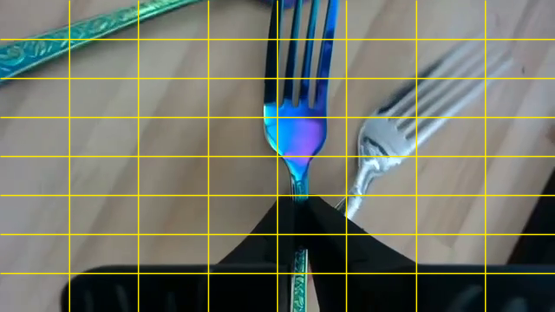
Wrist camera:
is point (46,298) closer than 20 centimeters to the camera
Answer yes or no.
Yes

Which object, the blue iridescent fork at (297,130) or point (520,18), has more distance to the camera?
Point (520,18)

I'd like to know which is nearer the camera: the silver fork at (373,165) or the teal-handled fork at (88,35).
The teal-handled fork

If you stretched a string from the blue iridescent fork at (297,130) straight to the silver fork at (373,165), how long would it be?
About 4.0 centimeters

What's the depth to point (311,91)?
About 10.9 centimeters

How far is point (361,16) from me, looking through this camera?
About 11.5 centimeters

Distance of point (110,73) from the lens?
About 9.3 centimeters

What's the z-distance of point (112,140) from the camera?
About 9.5 centimeters

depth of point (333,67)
About 11.4 centimeters

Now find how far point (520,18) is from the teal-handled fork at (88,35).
About 19.0 centimeters

